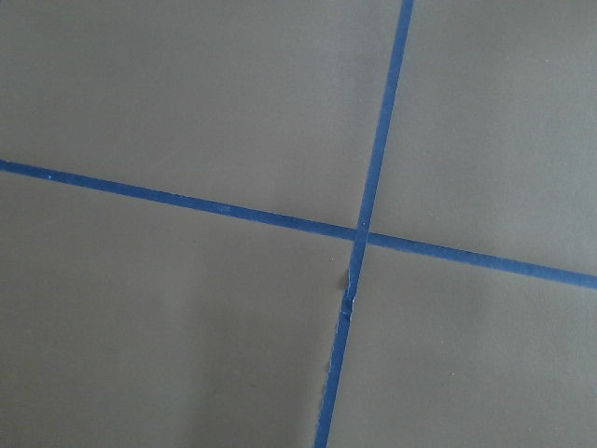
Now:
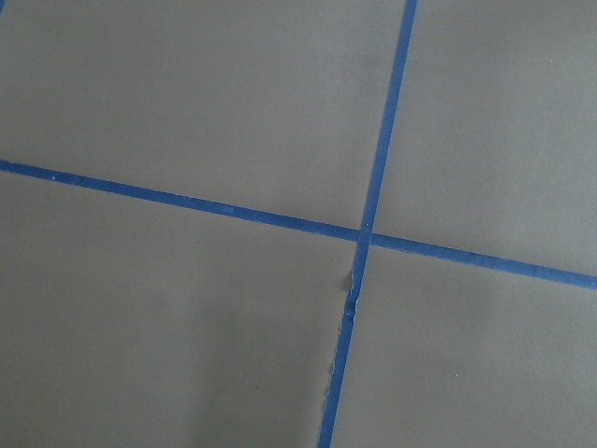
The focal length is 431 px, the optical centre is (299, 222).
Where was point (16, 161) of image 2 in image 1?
[12, 161]
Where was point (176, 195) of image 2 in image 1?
[173, 194]
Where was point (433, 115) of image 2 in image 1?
[429, 114]
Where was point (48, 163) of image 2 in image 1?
[45, 162]
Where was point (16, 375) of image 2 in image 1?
[12, 375]
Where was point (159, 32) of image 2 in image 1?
[156, 31]
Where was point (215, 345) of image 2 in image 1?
[212, 344]
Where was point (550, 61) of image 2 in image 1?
[546, 60]
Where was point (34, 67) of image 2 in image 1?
[30, 66]
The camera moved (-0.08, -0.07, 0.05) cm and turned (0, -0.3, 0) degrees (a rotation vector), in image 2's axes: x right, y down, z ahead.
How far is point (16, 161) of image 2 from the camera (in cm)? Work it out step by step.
Same point in image 1: (12, 161)
Lens distortion: small
Corrected for the turn = (12, 161) rotated by (0, 0.3, 0) degrees = (15, 161)
Shift in x = 15 − 16 = -1 px, too small to triangulate
Estimated depth ≈ 40.3 cm
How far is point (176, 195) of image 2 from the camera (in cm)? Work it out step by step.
Same point in image 1: (173, 194)
Lens distortion: small
Corrected for the turn = (173, 194) rotated by (0, 0.3, 0) degrees = (175, 194)
Shift in x = 175 − 176 = -1 px, too small to triangulate
Estimated depth ≈ 38.5 cm
